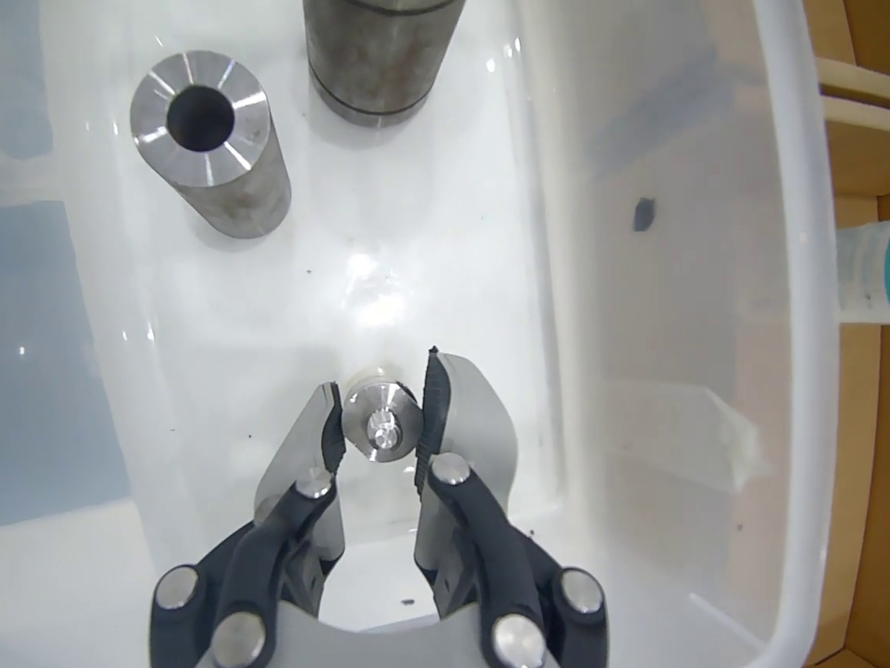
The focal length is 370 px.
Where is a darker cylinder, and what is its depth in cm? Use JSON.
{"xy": [377, 51], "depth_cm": 10.8}
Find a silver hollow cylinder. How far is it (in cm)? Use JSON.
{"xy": [208, 142], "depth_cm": 10.8}
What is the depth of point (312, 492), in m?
0.08
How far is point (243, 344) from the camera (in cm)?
15.4
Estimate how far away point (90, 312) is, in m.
0.14
